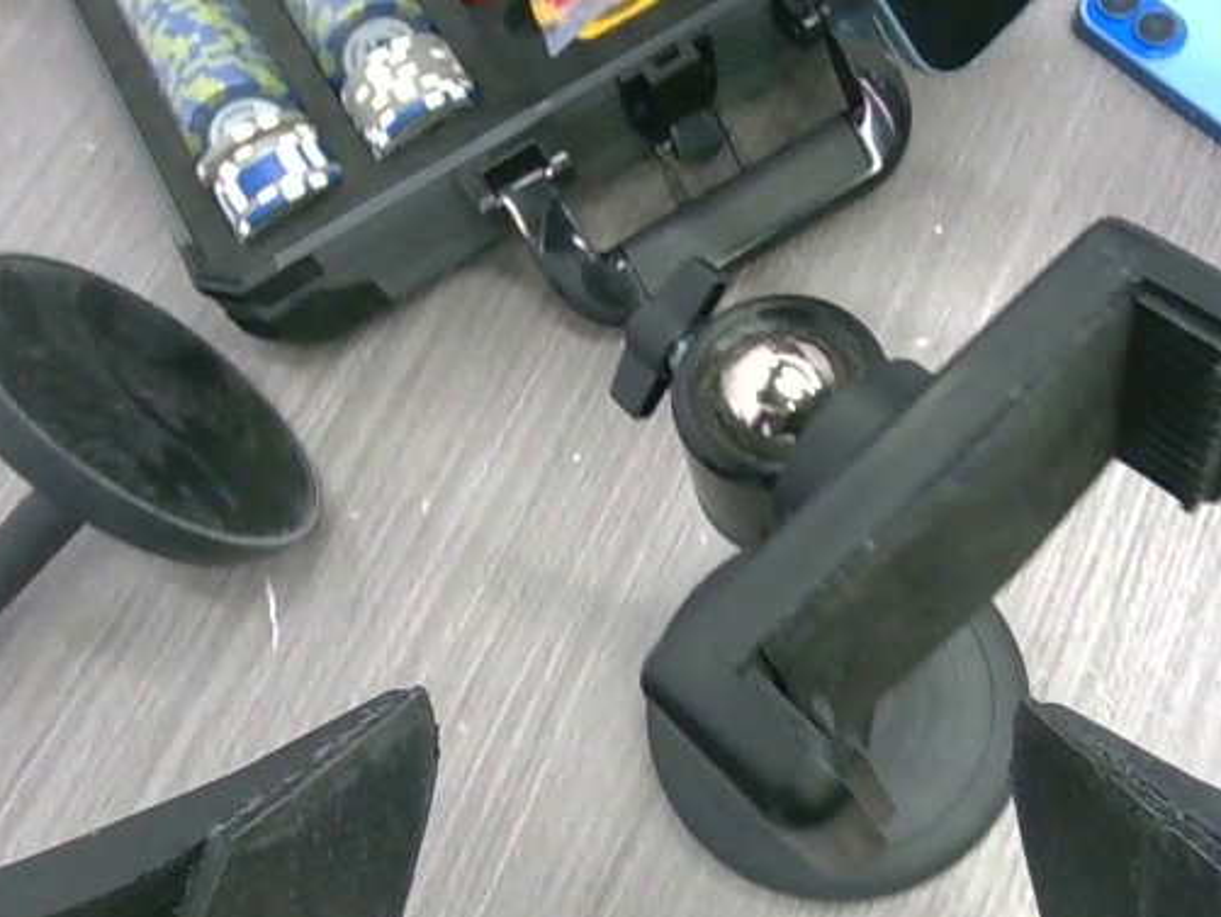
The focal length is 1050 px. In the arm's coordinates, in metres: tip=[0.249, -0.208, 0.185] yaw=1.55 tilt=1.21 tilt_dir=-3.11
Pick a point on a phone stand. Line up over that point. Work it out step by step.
Phone stand: at (103, 400)
Spot straight below the gripper: (809, 836)
Offset right in the picture ~ -0.191 m
Offset up in the picture ~ 0.116 m
Picture right, in the arm's axes = (cos(yaw), sin(yaw)) = (cos(1.55), sin(1.55)) = (0.021, 1.000)
Picture up, in the arm's axes = (-sin(yaw), cos(yaw)) = (-1.000, 0.021)
Move = offset right * picture right + offset up * picture up = -0.191 * (0.021, 1.000) + 0.116 * (-1.000, 0.021) = (-0.120, -0.189) m
Target = tip + move = (0.249, -0.208) + (-0.120, -0.189) = (0.129, -0.397) m
Length of the move = sqrt((-0.120)**2 + (-0.189)**2) = 0.224 m
Lined up before the move (within 0.02 m)? 0.224 >= 0.02, so no
